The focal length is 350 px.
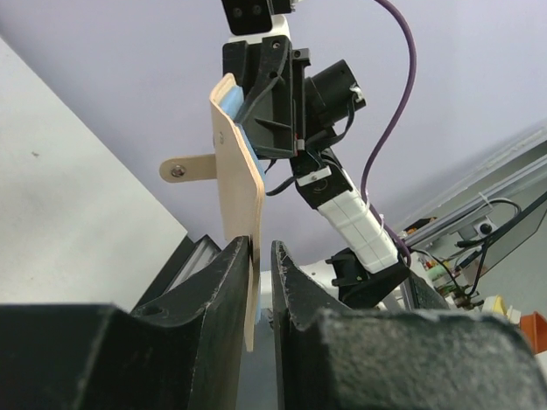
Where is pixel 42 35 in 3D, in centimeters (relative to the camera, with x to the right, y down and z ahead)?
(-50.6, -37.2, 74.3)

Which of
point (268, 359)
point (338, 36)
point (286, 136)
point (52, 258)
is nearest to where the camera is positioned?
point (286, 136)

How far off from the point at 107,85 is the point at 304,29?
457mm

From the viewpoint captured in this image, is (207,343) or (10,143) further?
(10,143)

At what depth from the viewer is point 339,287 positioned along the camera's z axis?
561 millimetres

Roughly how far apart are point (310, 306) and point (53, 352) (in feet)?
0.182

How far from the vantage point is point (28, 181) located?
1.891 feet

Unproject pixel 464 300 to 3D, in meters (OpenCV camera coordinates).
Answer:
(1.516, 0.758, 2.717)

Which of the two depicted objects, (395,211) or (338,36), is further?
(395,211)

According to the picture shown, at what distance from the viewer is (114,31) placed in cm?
73.5

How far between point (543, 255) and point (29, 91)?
3.620 m

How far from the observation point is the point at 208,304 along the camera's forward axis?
7.8 centimetres

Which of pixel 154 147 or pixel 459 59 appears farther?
pixel 154 147

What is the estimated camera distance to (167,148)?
830 mm

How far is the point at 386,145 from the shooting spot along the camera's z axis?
81.0 cm

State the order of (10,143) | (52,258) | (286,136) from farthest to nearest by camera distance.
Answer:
(10,143)
(52,258)
(286,136)

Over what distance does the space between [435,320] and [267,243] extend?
2.917ft

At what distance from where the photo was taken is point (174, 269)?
2.442ft

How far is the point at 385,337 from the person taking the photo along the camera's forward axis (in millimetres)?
32

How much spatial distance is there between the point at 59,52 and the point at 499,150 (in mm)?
1032

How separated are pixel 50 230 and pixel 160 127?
354mm

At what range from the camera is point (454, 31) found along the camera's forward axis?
70.9cm

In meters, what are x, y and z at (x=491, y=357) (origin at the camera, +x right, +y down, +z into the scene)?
(0.020, 0.014, 0.031)
